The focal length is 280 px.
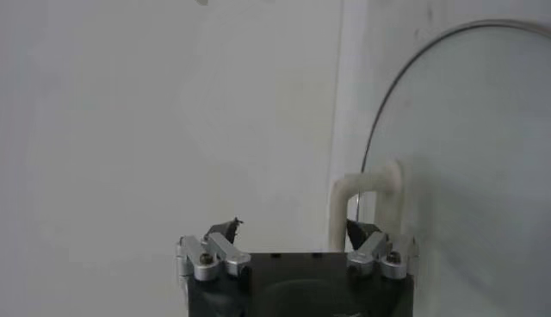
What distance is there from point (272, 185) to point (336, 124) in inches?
6.28

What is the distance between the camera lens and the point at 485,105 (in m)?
0.159

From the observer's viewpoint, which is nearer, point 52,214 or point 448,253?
point 448,253

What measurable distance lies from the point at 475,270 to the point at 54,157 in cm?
60.6

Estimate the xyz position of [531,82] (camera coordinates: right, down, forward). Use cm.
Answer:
(11.9, -3.6, 13.1)

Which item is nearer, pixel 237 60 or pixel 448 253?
pixel 448 253

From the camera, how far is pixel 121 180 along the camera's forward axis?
19.91 inches

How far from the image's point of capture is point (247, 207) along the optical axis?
529 mm

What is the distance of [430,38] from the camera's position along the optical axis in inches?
8.54

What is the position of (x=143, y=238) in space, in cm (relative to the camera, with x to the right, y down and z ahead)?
(-24.9, 14.6, 52.4)

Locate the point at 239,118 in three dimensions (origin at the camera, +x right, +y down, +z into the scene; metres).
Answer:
(-0.066, -0.073, 0.503)

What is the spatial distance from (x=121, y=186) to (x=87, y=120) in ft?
0.419

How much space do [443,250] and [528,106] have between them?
106mm

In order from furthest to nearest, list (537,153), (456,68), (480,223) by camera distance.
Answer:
1. (456,68)
2. (480,223)
3. (537,153)

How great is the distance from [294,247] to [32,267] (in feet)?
1.608

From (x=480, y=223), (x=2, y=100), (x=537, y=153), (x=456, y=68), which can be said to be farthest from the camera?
(x=2, y=100)

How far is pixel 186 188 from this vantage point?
20.32 inches

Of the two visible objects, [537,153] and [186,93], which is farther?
[186,93]

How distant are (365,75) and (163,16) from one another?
1.134 feet

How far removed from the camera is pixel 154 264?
0.533 m

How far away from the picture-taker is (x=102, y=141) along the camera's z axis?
1.616 feet

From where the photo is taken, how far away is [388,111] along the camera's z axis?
288mm

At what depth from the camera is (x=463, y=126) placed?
17.7 cm
